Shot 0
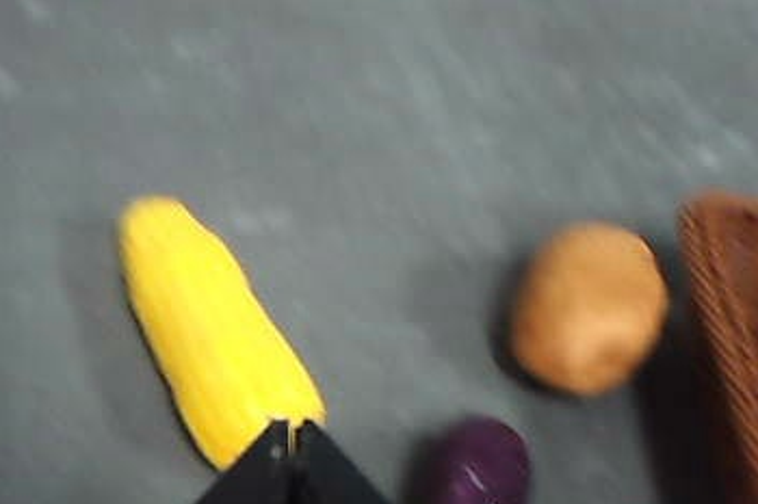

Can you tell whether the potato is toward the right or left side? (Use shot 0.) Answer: right
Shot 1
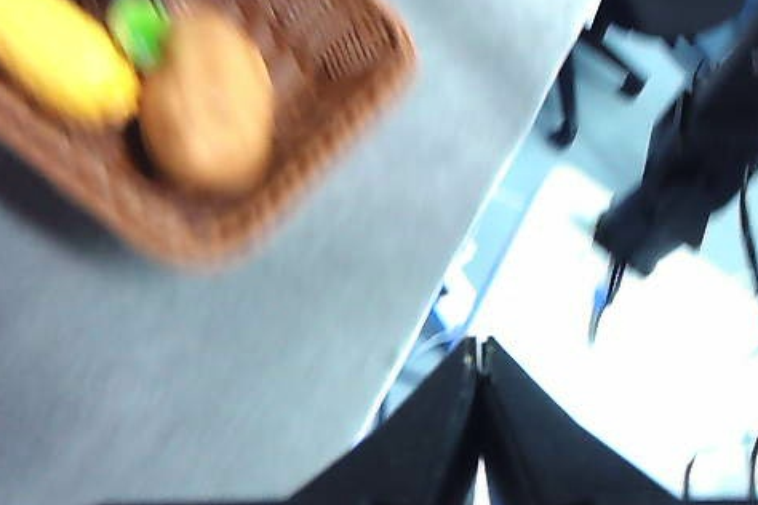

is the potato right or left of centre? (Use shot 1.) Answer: left
